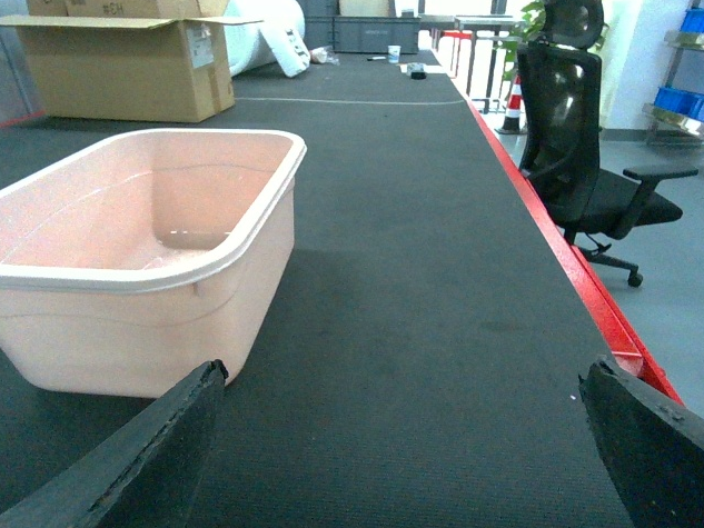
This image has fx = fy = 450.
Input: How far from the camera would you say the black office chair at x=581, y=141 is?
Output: In this image, the depth of the black office chair at x=581, y=141 is roughly 1.489 metres.
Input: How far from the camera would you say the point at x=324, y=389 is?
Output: In this image, the depth of the point at x=324, y=389 is roughly 0.384 metres.
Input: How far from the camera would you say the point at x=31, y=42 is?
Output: In this image, the depth of the point at x=31, y=42 is roughly 1.167 metres.
